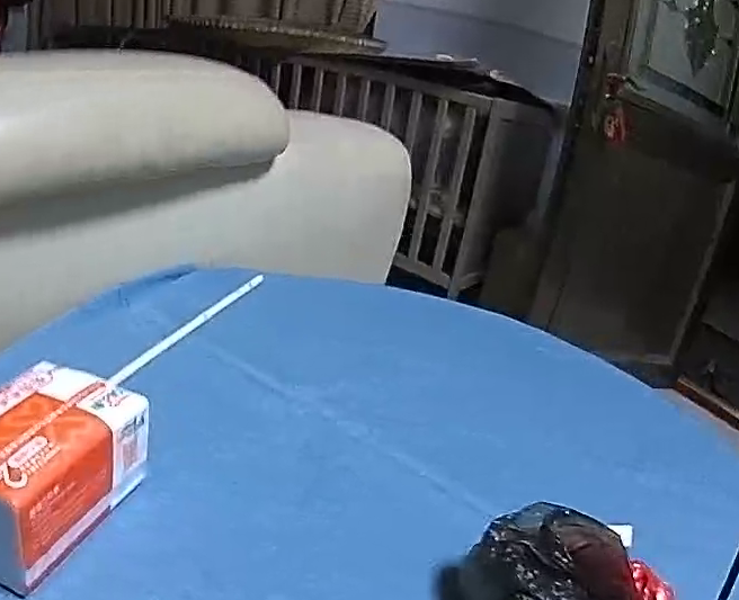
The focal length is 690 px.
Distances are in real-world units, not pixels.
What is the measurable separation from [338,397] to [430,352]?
0.563 feet

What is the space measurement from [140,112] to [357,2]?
2.654 metres

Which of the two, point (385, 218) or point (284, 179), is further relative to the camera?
point (385, 218)

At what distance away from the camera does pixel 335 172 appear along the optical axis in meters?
0.991

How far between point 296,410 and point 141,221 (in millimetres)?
295

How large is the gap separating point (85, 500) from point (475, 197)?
6.637 ft

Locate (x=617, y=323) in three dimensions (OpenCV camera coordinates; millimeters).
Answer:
(870, 31, 2330)

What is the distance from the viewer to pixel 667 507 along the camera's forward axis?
591 millimetres

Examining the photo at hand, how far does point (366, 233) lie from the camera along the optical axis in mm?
1096

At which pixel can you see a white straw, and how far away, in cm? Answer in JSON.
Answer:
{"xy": [153, 352], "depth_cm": 60.7}

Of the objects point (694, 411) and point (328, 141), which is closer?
point (328, 141)

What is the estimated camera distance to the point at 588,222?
80.95 inches

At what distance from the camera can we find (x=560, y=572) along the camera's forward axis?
0.385 metres

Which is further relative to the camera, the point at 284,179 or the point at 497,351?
the point at 284,179

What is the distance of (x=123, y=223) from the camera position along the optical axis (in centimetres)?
69.9

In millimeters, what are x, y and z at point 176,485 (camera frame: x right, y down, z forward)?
(-131, 126, 445)

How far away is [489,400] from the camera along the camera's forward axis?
0.680 m

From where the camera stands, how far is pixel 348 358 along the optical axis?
2.252 ft
